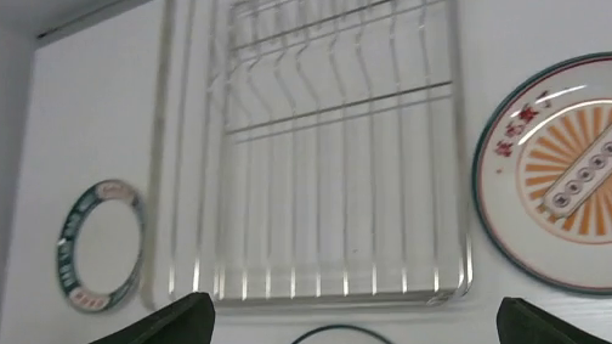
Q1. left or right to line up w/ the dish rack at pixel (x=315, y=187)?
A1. Left.

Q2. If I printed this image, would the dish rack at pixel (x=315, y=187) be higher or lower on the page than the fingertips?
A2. Higher.

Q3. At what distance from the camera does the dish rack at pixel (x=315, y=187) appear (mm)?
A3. 515 mm.

